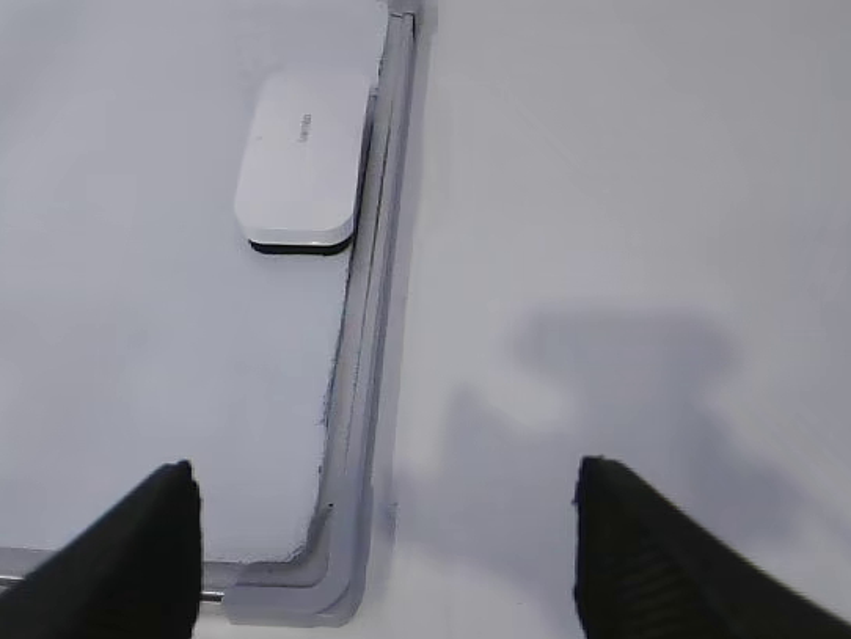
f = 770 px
Tell me the distance from the viewpoint to the white plastic eraser. Roughly is fine. Spell it out.
forty centimetres
From this photo, how wide is the white plastic eraser? Roughly is fine. Spell it out.
six centimetres
